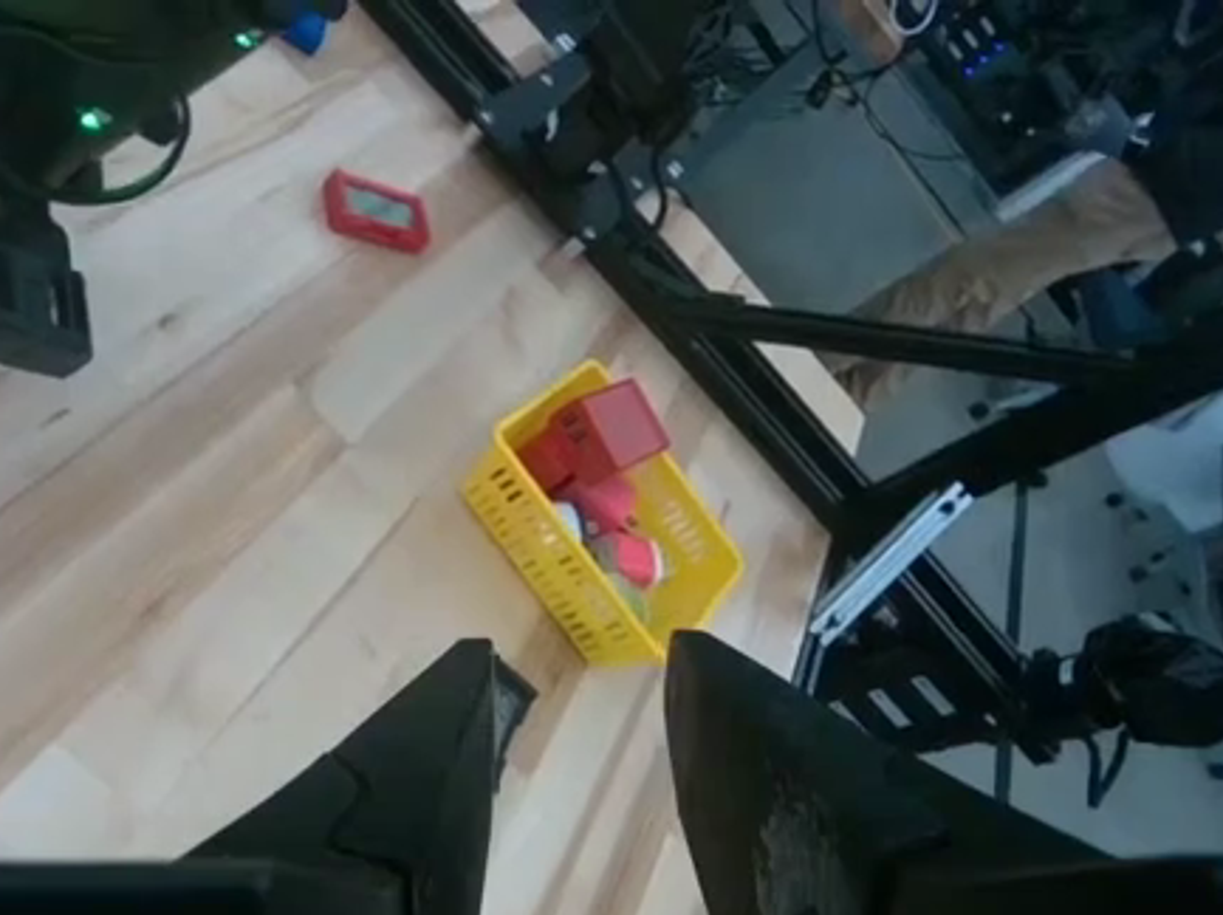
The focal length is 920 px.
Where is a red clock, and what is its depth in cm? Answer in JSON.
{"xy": [371, 213], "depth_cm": 54.6}
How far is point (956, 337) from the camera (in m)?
0.615
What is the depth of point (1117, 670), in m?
0.713
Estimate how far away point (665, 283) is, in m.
0.689
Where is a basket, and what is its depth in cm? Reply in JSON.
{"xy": [617, 639], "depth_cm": 48.7}
